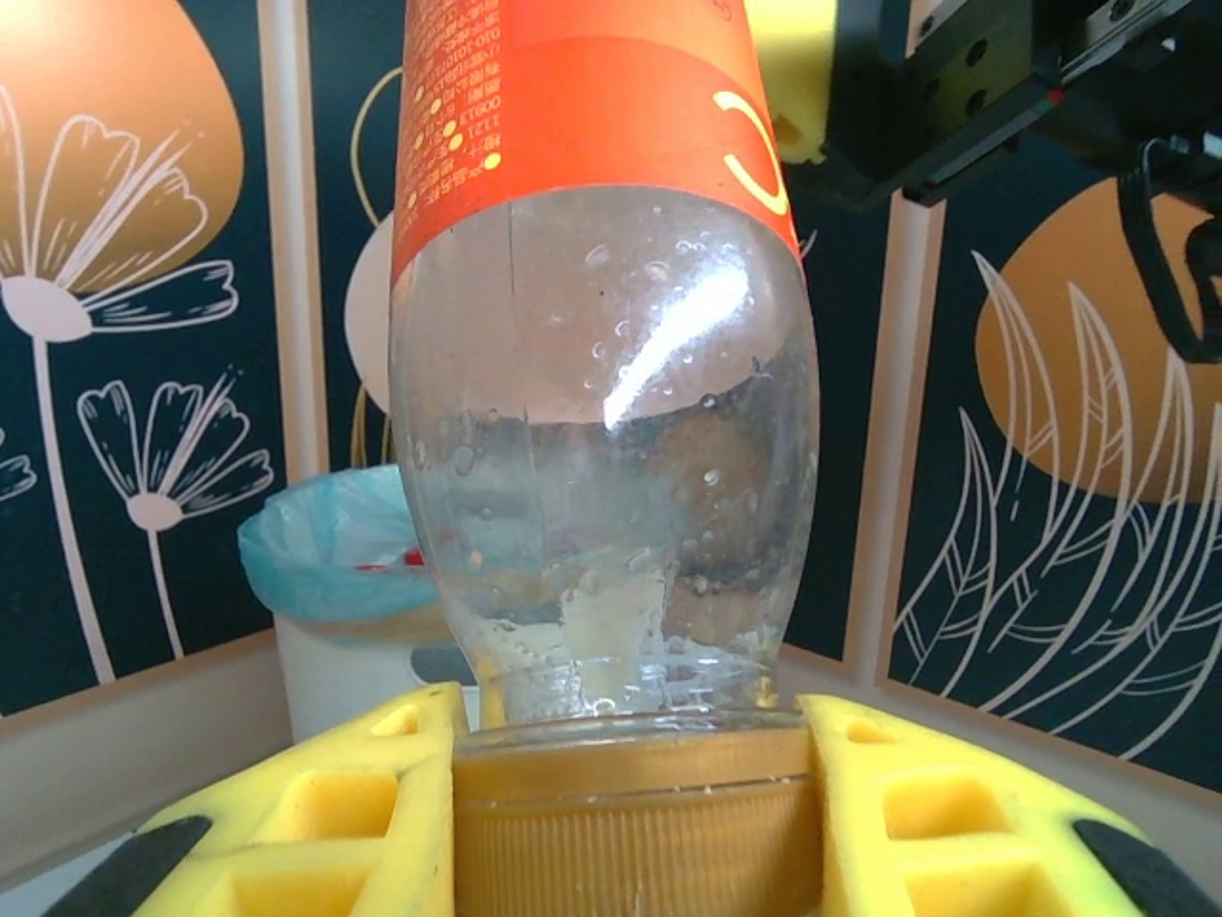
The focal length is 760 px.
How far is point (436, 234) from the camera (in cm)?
8.9
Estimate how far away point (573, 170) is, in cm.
8.4
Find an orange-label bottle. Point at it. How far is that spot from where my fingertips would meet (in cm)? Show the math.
Where the fingertips would meet: at (618, 738), depth ≈ 9.4 cm
Orange-label bottle: at (531, 96), depth ≈ 8.9 cm
Ahead = object depth − fingertip depth = 8.9 − 9.4 = -0.5 cm
Right of the fingertips ≈ -1.0 cm
Down from the fingertips ≈ -7.7 cm
Straight-line distance = √(ahead² + right² + down²) = √((-0.5)² + (-1.0)² + (-7.7)²) = 7.8 cm
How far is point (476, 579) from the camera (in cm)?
8.4
